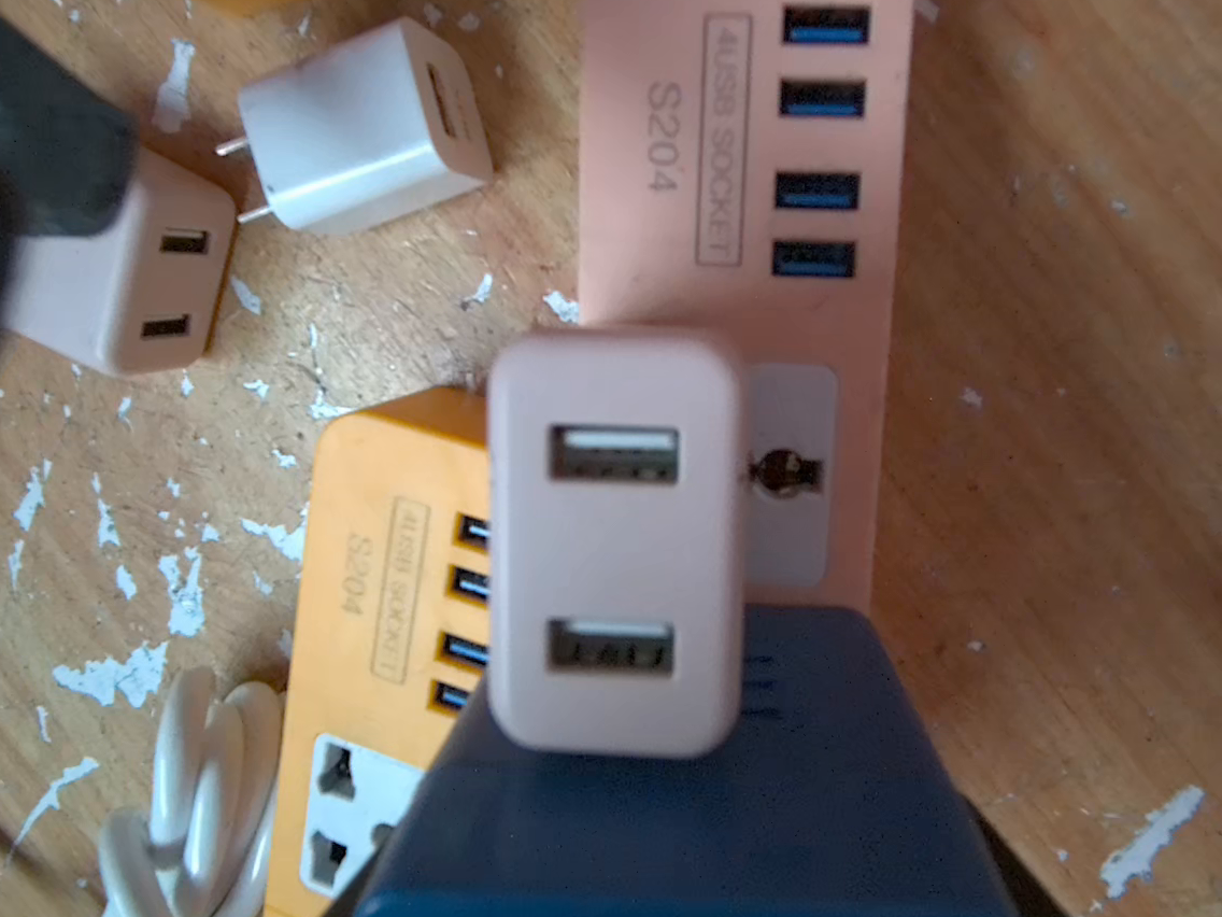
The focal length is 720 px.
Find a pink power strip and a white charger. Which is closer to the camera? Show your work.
Pink power strip: at (738, 129), depth ≈ 10.5 cm
White charger: at (361, 129), depth ≈ 12.8 cm
Comparison: 10.5 < 12.8
Answer: pink power strip
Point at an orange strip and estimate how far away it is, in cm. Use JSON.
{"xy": [389, 601], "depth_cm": 13.0}
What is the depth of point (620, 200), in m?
0.107
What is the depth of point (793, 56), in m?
0.103
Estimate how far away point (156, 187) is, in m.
0.144
